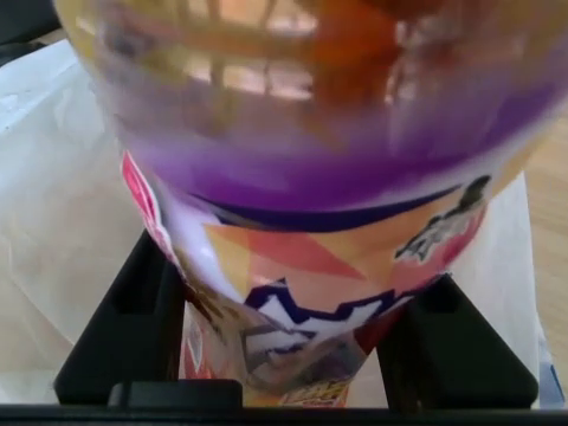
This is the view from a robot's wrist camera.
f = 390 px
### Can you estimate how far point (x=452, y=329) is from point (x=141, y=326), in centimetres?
6.0cm

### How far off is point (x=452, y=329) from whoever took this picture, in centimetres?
7.7cm

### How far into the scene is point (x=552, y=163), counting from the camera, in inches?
10.5in

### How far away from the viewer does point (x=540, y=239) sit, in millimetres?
229mm

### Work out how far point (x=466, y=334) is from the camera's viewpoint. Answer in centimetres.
7.6cm

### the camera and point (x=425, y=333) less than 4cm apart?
No

